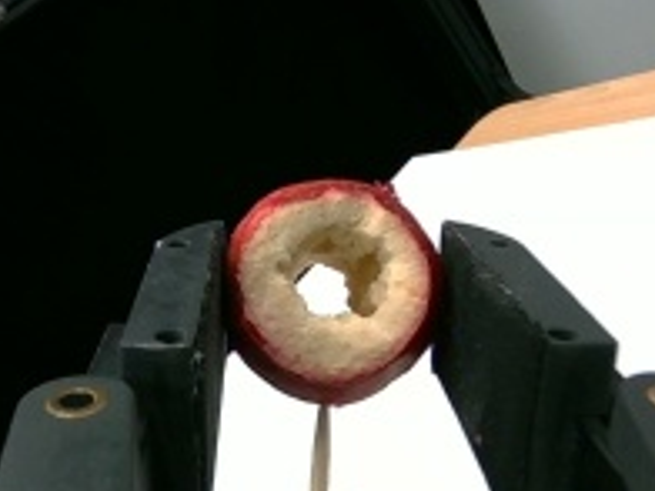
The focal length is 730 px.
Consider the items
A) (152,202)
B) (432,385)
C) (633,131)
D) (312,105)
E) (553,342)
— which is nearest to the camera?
(553,342)

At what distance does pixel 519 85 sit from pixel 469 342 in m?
1.888

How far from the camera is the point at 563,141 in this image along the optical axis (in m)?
0.492

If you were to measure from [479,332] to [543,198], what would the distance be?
1.222ft

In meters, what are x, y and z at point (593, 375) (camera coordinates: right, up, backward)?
(0.027, -0.013, -0.075)

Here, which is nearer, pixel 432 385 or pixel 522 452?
pixel 522 452

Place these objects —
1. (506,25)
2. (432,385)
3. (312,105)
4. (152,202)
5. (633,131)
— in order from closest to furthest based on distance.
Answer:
1. (432,385)
2. (633,131)
3. (152,202)
4. (312,105)
5. (506,25)

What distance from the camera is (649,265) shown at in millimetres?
339

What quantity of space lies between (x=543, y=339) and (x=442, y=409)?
28.0cm

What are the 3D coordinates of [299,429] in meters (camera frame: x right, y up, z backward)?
(-0.017, -0.103, -0.409)

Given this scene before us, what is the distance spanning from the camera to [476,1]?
5.492 feet

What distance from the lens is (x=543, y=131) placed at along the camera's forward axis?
0.555 metres

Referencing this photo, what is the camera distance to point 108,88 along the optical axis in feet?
4.198

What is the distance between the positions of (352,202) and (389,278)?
0.041ft

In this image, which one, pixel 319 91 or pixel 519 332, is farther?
pixel 319 91

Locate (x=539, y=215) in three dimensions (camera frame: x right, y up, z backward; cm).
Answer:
(12.2, 1.8, -43.3)

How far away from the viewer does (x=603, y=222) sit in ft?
1.274

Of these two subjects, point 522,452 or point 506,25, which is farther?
point 506,25

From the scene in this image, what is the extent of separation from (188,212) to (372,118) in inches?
18.94

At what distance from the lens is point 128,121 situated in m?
1.303

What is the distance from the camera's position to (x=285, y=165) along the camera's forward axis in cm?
149.0

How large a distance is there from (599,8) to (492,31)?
0.895 ft

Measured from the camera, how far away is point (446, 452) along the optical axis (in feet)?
1.054
